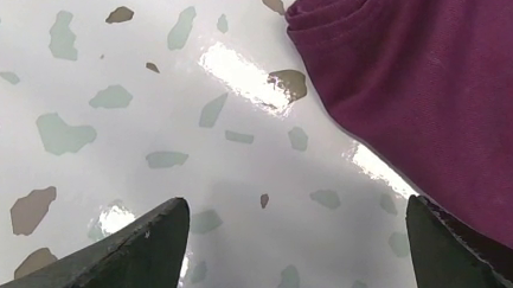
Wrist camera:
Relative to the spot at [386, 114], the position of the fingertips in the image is lower.
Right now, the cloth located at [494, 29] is 98 millimetres from the gripper tips.
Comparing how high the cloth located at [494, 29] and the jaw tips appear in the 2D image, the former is higher.
